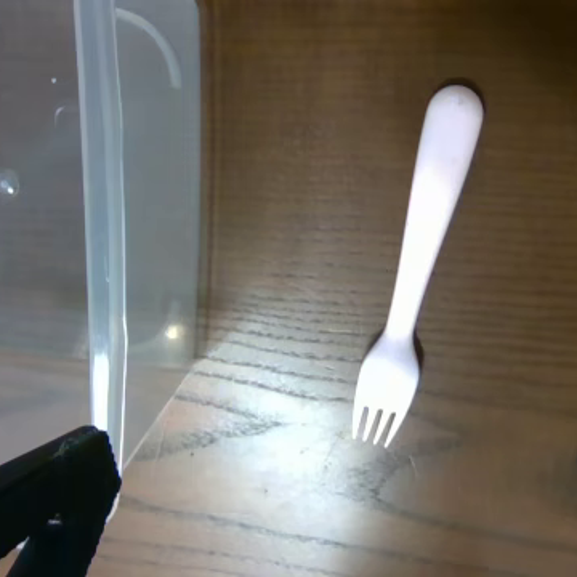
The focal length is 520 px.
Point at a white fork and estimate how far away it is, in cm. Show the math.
Location: (390, 371)
Edges: (372, 441), (461, 86)
Size in pixels = sqrt((461 - 372)^2 + (441 - 86)^2) = 366 px
Real size: about 15.7 cm
Depth = focal length * real size / size in pixels = 520 * 15.7 / 366 = 22.3 cm
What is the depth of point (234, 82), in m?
0.207
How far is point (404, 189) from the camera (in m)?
0.213
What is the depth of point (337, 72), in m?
0.204
